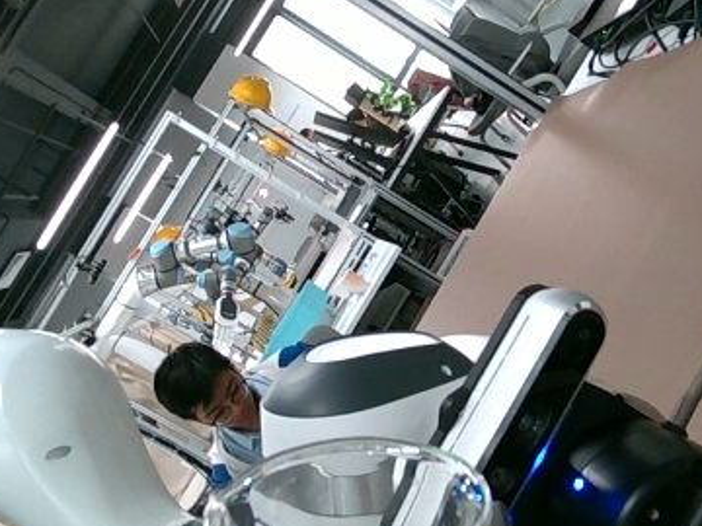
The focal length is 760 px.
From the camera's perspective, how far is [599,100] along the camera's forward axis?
45.84 inches

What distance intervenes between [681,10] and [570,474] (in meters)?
0.861

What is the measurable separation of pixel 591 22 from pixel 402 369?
113.4cm

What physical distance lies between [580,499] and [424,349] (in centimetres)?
13.3

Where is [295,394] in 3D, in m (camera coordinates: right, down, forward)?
(-0.029, 0.069, 0.400)

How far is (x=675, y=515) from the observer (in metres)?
0.294

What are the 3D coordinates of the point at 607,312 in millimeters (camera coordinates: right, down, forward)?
(256, 50, 735)

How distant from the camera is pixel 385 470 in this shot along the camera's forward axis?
160 millimetres

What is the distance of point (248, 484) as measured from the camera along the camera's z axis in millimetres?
153

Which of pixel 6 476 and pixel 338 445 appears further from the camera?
pixel 6 476

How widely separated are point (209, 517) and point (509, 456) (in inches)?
7.40

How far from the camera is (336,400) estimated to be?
15.60 inches

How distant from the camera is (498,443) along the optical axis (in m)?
0.298

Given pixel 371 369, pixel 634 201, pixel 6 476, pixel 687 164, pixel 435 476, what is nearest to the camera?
pixel 435 476

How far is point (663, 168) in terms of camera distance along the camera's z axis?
0.795 metres

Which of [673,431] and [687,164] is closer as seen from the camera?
[673,431]

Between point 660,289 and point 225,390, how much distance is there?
133.1 centimetres

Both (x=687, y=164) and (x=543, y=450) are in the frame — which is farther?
(x=687, y=164)

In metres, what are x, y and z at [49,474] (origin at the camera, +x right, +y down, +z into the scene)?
(-0.168, 0.119, 0.436)

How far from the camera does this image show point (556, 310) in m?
0.305

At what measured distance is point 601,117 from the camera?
1.102 metres

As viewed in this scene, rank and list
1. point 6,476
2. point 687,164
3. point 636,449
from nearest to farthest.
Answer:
1. point 636,449
2. point 6,476
3. point 687,164

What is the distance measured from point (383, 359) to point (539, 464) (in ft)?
0.399
